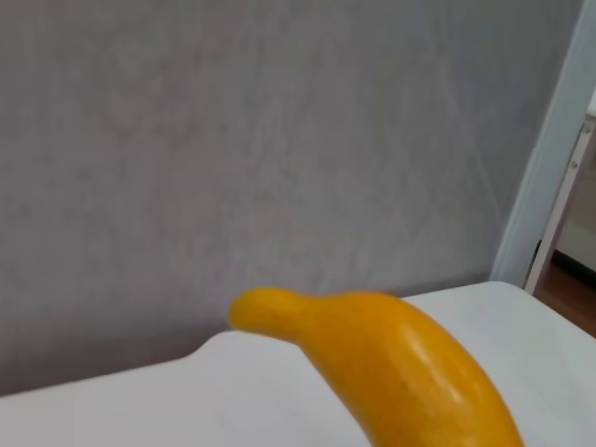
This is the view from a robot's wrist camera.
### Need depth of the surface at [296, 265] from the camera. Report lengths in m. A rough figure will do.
about 0.69m

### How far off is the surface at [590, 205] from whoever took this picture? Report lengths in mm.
about 2649mm

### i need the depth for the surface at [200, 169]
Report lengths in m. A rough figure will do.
about 0.58m

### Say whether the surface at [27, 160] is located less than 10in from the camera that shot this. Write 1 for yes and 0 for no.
0

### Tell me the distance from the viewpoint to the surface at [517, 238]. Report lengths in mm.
about 863mm

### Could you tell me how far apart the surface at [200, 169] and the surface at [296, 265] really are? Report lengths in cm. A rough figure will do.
about 16cm

